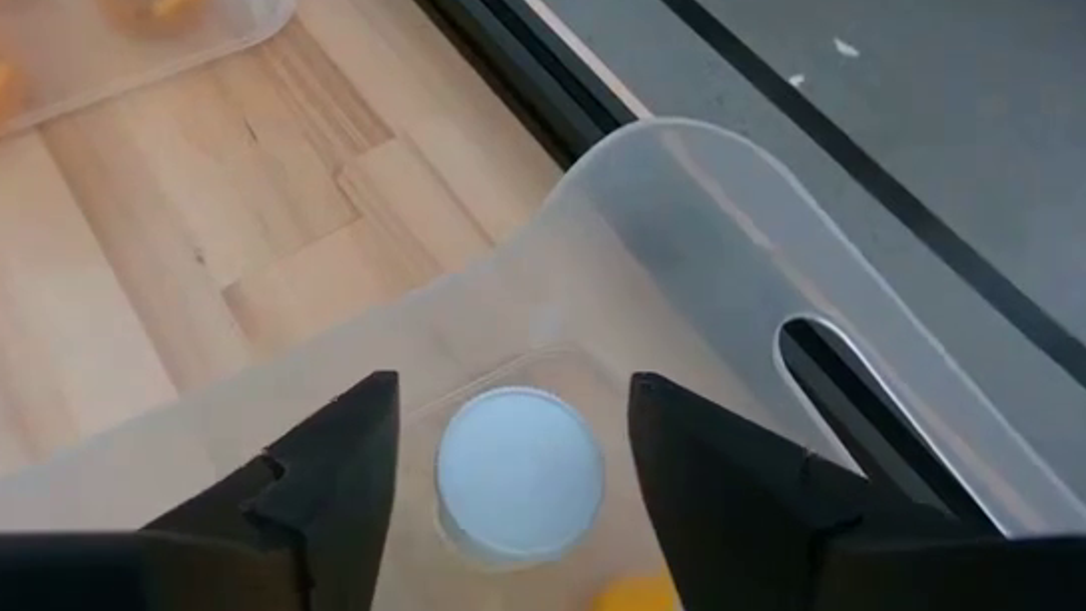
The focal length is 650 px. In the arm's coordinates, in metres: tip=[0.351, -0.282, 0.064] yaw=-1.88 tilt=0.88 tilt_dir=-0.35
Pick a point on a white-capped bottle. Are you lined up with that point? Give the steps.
White-capped bottle: pixel (520, 472)
Spot straight below the gripper: (526, 395)
Offset right in the image ≈ -0.002 m
Offset up in the image ≈ -0.014 m
Image right, in the arm's axes = (cos(yaw), sin(yaw)) = (cos(-1.88), sin(-1.88)) = (-0.304, -0.953)
Image up, in the arm's axes = (-sin(yaw), cos(yaw)) = (0.953, -0.304)
Move = offset right × image right + offset up × image up = -0.002 × (-0.304, -0.953) + (-0.014) × (0.953, -0.304) = (-0.013, 0.006) m
Target = tip + move = (0.351, -0.282) + (-0.013, 0.006) = (0.338, -0.276) m
Length of the move = √((-0.013)² + 0.006²) = 0.014 m
Lined up (within 0.02 m)? 0.014 < 0.02, so yes
